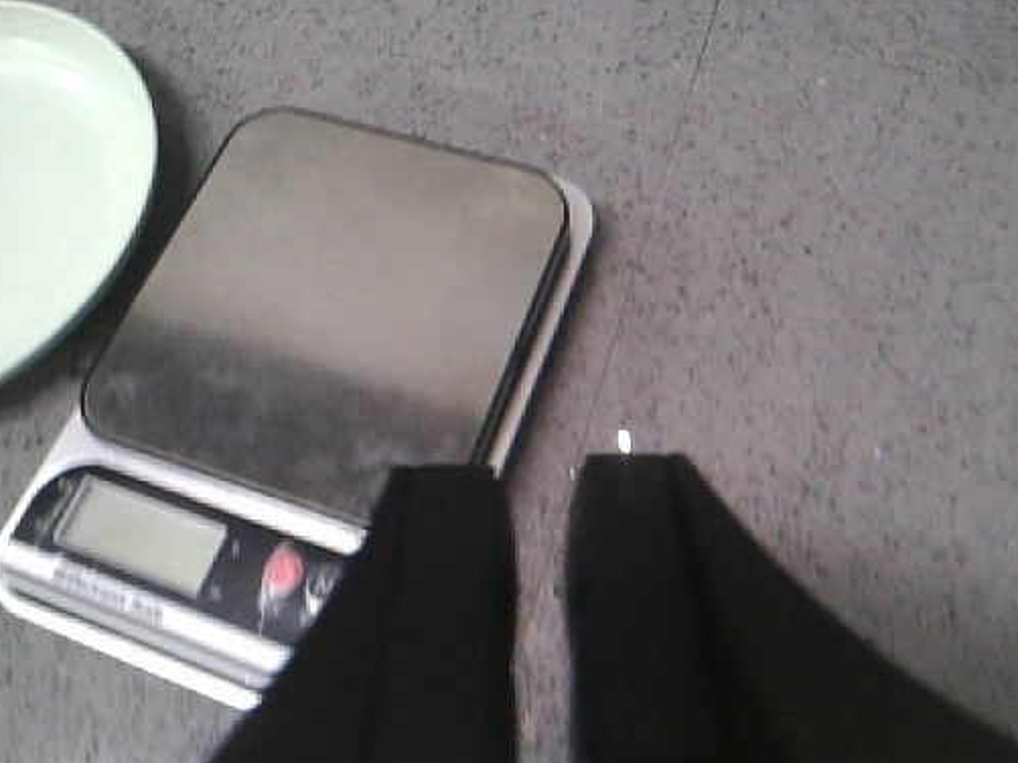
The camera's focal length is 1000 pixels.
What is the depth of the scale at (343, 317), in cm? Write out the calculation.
Physical size ≈ 19.8 cm
Opposite edges: (155, 672), (448, 148)
Size in pixels = sqrt((448 - 155)^2 + (672 - 148)^2) = 600 px
Depth = focal length * physical size / size in pixels = 1000 * 19.8 / 600 = 33.0 cm
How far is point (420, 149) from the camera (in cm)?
36.9
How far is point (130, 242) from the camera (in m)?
0.373
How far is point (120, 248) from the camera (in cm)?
37.1
